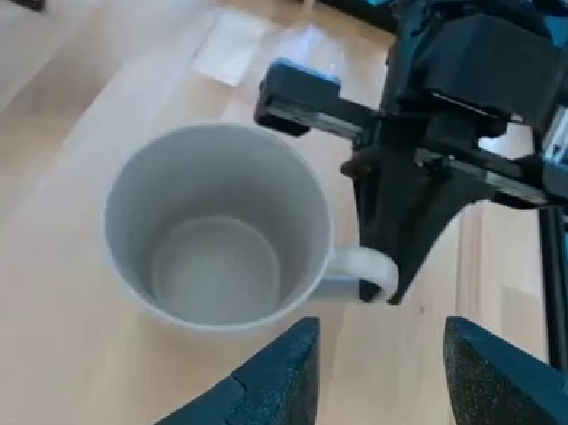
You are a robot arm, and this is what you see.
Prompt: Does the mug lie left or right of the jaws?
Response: left

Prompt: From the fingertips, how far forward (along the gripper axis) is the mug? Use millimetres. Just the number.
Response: 167

